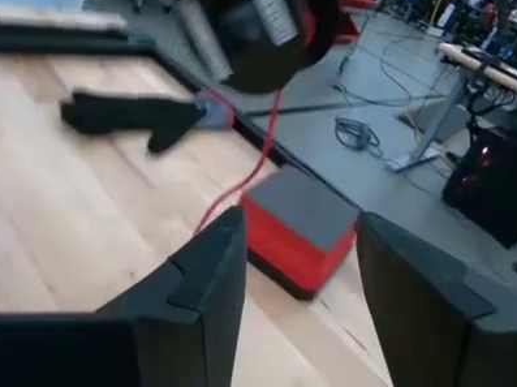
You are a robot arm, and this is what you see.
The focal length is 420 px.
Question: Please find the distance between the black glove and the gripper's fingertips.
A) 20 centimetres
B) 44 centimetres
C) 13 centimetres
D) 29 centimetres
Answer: B

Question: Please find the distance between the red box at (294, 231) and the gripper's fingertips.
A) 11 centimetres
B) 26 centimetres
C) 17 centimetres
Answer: B

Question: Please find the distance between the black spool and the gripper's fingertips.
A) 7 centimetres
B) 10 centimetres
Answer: B

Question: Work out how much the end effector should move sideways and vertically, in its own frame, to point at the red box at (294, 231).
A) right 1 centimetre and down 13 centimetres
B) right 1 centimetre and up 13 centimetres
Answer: A

